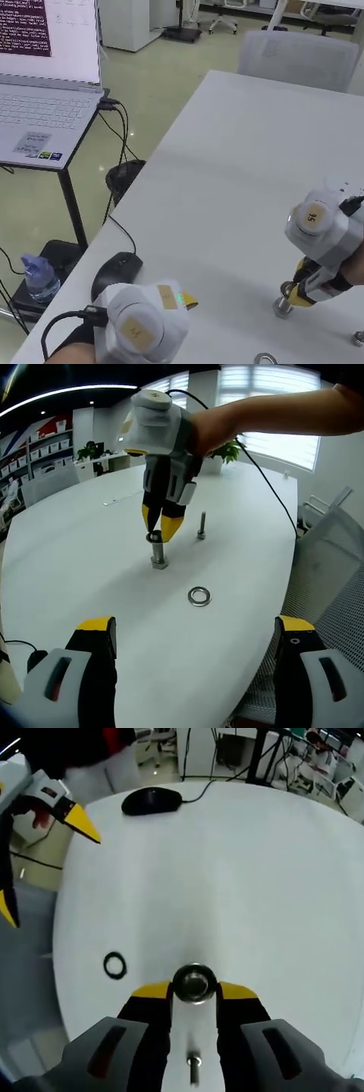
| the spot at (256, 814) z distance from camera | 23.5 centimetres |
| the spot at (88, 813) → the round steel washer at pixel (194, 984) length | 38.6 centimetres |
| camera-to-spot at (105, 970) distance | 18.2 centimetres |
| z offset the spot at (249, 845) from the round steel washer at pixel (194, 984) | 9.8 centimetres |
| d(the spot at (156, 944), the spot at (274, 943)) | 14.8 centimetres |
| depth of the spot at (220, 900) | 19.7 centimetres |
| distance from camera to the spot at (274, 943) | 17.8 centimetres |
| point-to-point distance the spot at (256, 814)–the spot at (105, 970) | 34.9 centimetres |
